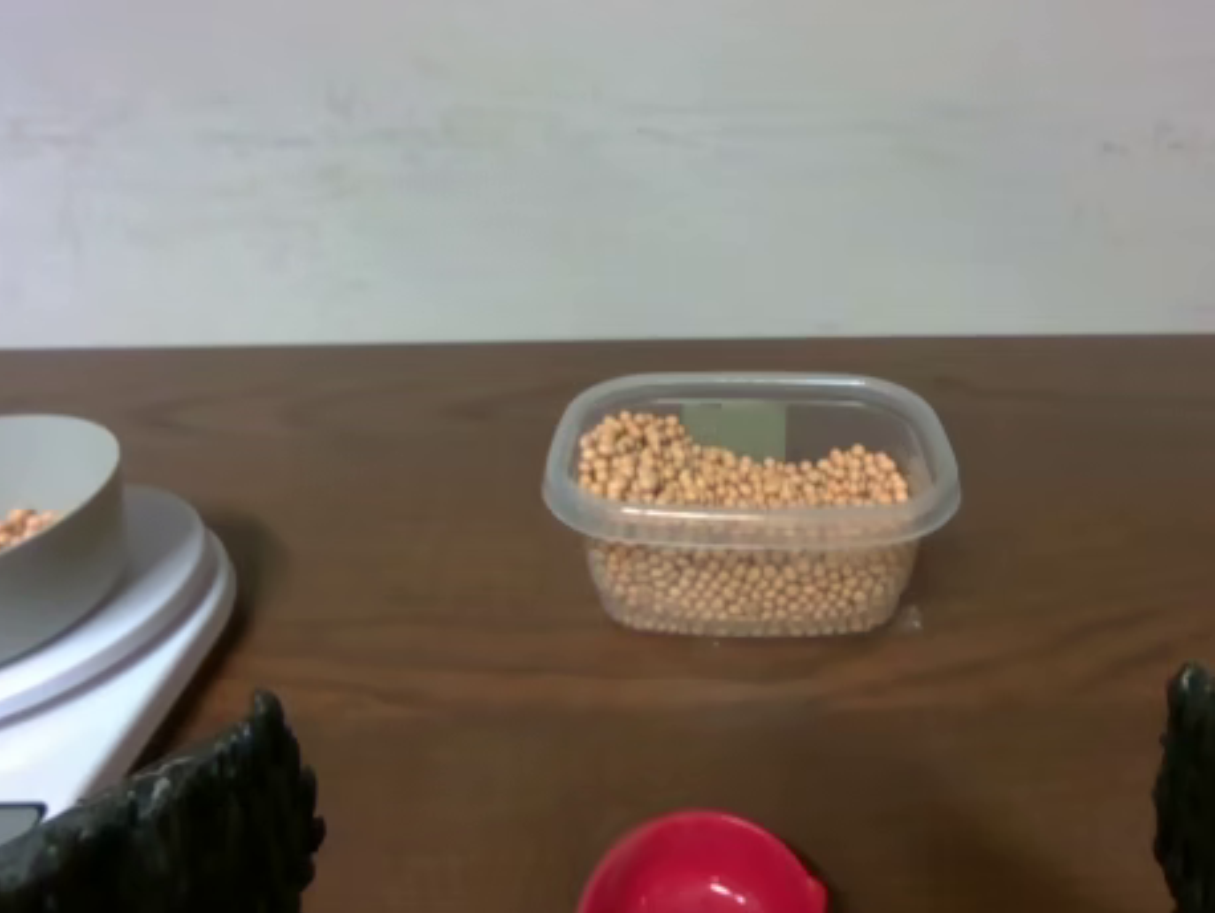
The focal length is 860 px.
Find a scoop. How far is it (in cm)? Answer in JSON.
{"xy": [701, 887], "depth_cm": 23.5}
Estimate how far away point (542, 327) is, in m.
0.612
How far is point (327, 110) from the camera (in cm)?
53.3
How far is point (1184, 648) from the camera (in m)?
0.345
